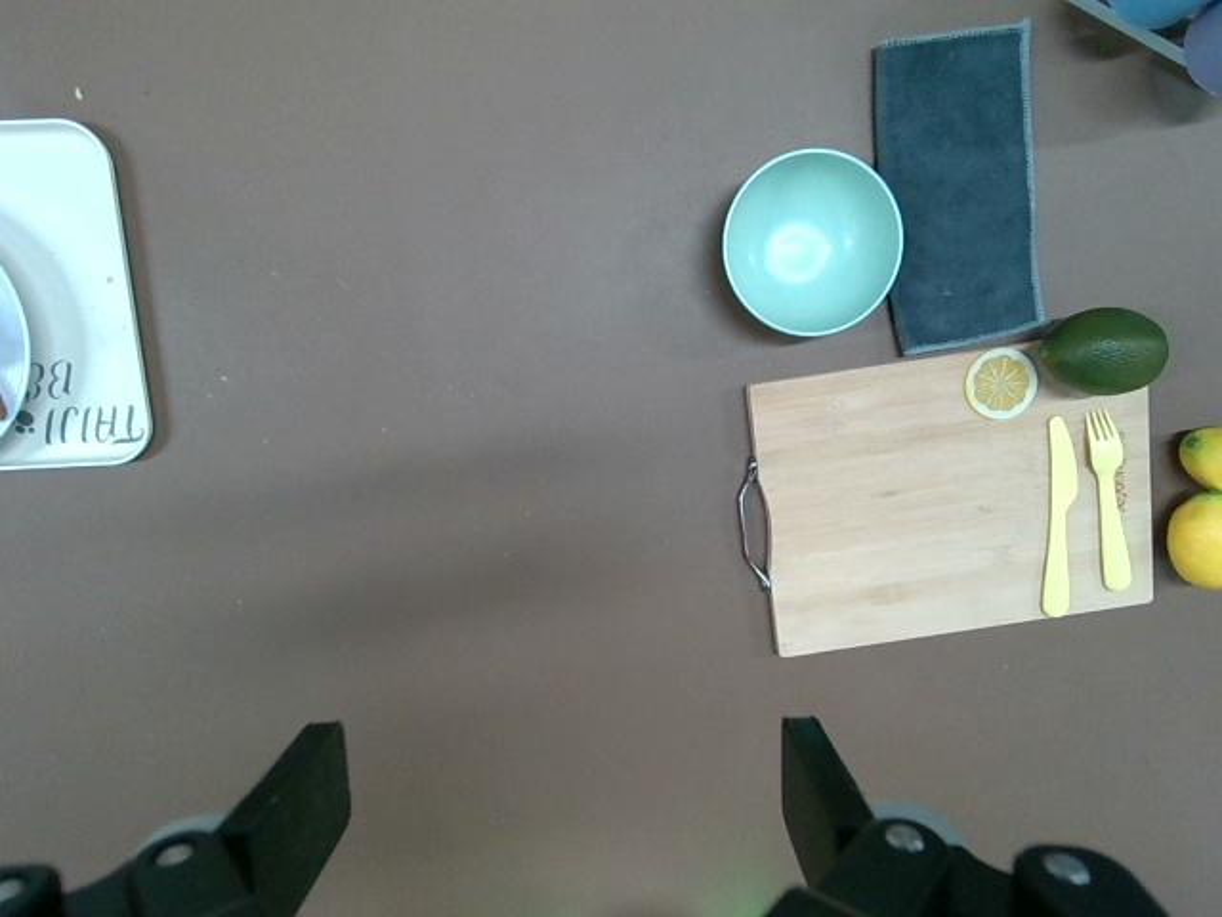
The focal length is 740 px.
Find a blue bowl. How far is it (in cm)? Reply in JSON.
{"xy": [812, 239], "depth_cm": 58.0}
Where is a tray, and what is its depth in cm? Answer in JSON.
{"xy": [86, 415], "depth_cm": 59.4}
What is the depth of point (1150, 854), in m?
0.676
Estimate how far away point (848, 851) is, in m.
0.104
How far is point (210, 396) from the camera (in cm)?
59.8
